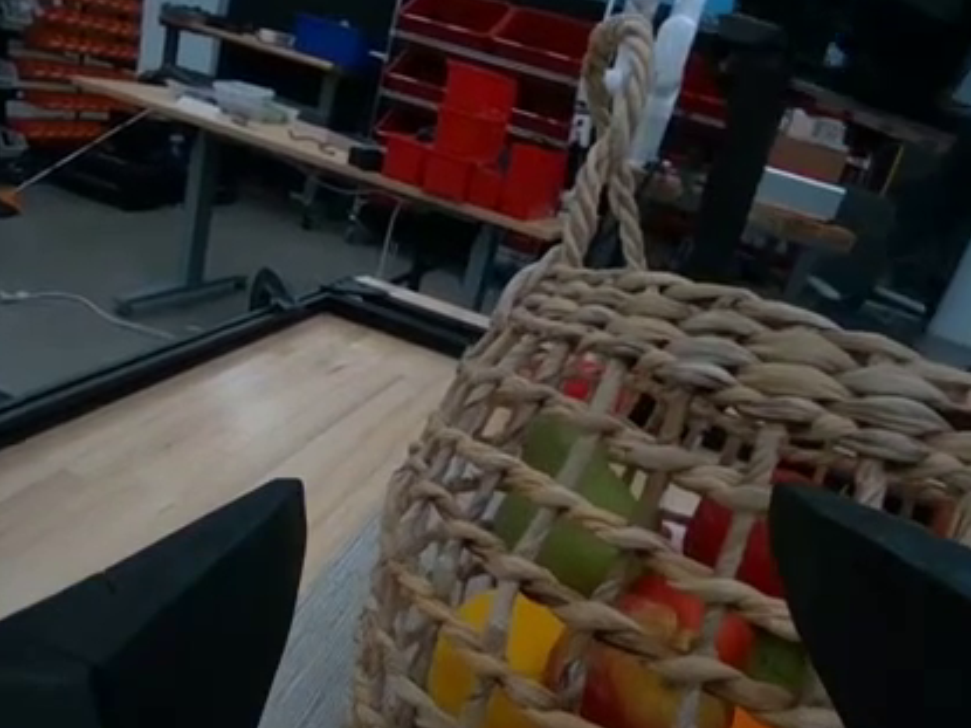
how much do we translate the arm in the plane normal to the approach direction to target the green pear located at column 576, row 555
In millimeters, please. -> 13 right; 48 down
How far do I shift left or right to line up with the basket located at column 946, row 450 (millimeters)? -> 94 right
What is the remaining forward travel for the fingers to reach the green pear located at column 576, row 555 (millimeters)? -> 65
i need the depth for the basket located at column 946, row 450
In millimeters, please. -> 168
